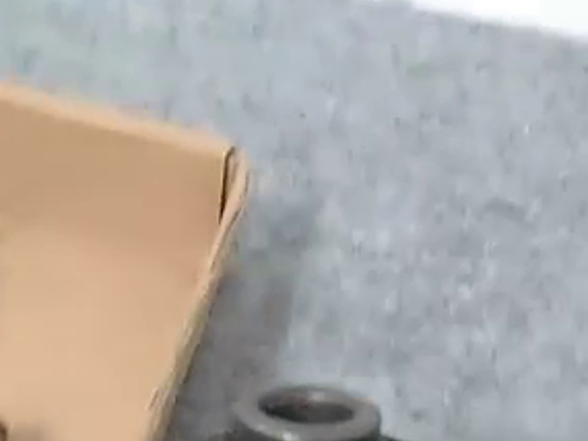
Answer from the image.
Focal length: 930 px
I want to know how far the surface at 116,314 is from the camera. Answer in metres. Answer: 0.24 metres.
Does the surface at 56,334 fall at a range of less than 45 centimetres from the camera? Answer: Yes.
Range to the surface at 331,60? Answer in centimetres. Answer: 32 centimetres.
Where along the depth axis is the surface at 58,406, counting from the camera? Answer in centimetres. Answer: 22 centimetres.
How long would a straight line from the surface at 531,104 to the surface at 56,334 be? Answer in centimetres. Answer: 17 centimetres.
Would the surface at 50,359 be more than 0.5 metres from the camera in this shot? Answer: No.
